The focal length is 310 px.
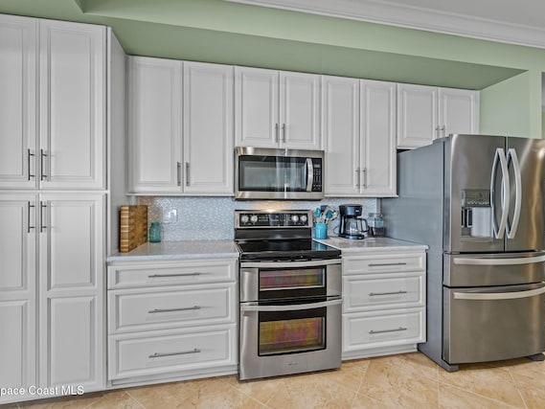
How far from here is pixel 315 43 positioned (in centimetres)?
216

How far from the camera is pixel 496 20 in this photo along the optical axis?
2.46 meters

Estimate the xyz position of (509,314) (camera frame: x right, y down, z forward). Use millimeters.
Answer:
(1741, 812, 2352)

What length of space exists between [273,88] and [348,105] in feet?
2.24

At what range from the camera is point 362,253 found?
7.72 feet

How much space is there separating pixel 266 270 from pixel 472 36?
7.89 ft

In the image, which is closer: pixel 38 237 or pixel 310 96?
pixel 38 237

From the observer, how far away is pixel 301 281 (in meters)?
2.17

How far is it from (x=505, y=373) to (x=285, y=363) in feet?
5.25

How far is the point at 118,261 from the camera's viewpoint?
1933 millimetres

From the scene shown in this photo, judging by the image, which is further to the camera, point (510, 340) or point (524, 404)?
point (510, 340)

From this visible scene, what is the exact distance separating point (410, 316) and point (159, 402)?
1.91 m

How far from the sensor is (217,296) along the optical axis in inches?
82.2

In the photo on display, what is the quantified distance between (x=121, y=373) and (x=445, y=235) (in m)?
2.40

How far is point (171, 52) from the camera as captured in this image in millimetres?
2259

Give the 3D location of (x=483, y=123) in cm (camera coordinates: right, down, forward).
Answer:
(202, -78, 305)

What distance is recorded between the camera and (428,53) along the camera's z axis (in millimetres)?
2385

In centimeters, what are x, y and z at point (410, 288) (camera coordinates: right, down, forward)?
(108, 66, 247)

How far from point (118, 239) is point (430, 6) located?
2766 mm

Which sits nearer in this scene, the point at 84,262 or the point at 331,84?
the point at 84,262

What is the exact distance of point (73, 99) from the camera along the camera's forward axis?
6.14ft
